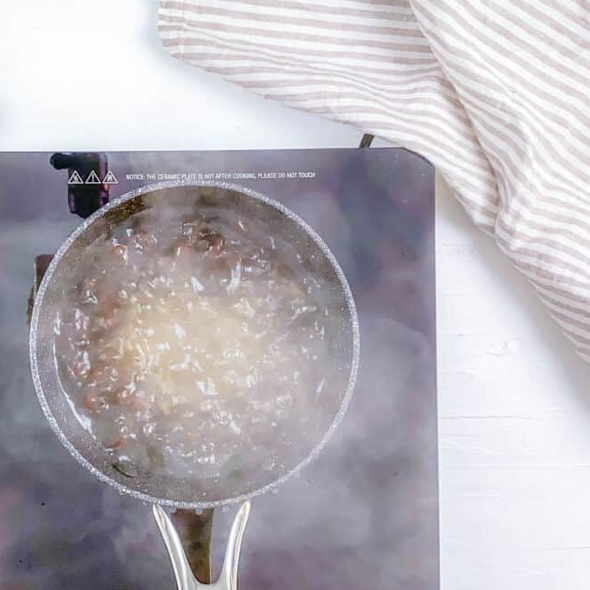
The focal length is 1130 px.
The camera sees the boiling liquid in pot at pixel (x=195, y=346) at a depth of 65.4 cm.
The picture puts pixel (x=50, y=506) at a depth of 65.9 cm.
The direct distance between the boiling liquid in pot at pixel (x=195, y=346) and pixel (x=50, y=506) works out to 12.7 cm.
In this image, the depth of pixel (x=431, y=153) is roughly 64.7 cm.
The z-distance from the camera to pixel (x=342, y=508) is 66.3 cm.
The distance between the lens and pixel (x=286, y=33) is 64.3 cm.
